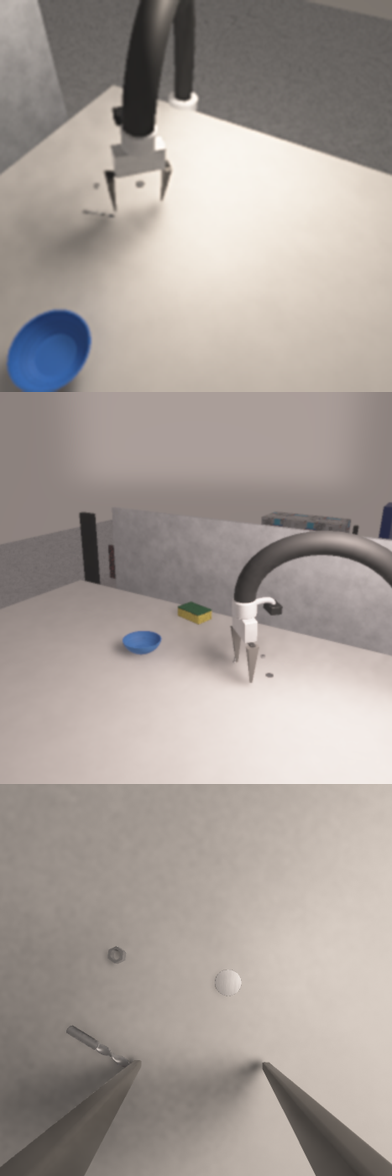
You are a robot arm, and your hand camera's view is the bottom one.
In the real scene, the coin at 227,982 and the nut at 111,954 are separated by 0.103 m, point to point.
Measured from the camera, the nut at 111,954 is 0.182 m away.
The camera's distance to the coin at 227,982 comes out to 0.177 m.
